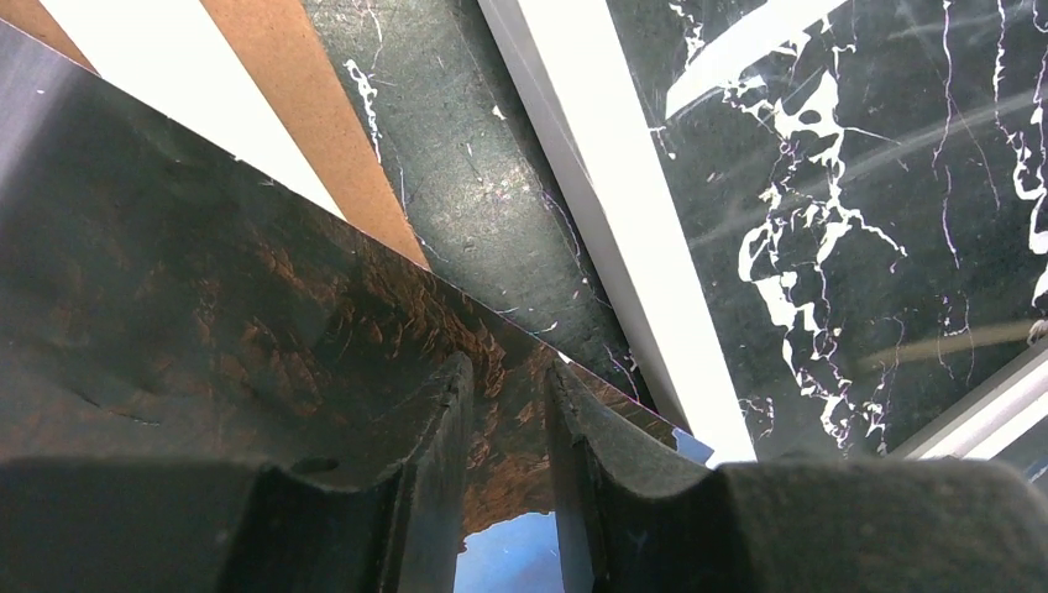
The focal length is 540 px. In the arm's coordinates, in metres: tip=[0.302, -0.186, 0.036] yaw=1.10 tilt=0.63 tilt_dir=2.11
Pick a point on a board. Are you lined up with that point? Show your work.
Board: at (309, 111)
Where the gripper would land if lowered straight down: (493, 350)
Gap right in the image ≈ -0.044 m
Gap up in the image ≈ 0.066 m
Image right, in the arm's axes = (cos(yaw), sin(yaw)) = (cos(1.10), sin(1.10)) = (0.454, 0.891)
Image up, in the arm's axes = (-sin(yaw), cos(yaw)) = (-0.891, 0.454)
Move = gap right · image right + gap up · image up = -0.044 · (0.454, 0.891) + 0.066 · (-0.891, 0.454) = (-0.079, -0.009) m
Target = tip + move = (0.302, -0.186) + (-0.079, -0.009) = (0.223, -0.195) m
Distance to move = √((-0.079)² + (-0.009)²) = 0.080 m
Lined up (within 0.02 m)? 0.080 ≥ 0.02, so no
